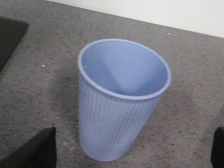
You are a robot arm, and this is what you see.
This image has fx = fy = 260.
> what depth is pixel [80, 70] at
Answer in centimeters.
21.4 cm
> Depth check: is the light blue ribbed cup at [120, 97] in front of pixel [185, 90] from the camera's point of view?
Yes
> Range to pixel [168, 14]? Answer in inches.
20.7 in
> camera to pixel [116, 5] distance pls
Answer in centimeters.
51.7 cm
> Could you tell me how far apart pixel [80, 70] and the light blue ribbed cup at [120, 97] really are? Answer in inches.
1.6 in
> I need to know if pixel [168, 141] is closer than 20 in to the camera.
Yes
